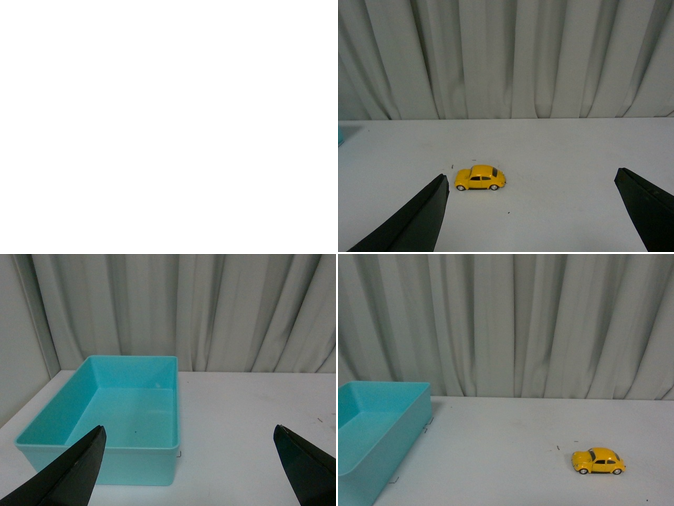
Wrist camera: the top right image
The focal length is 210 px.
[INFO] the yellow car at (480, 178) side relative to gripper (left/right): left
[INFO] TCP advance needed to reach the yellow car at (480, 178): 8.8 in
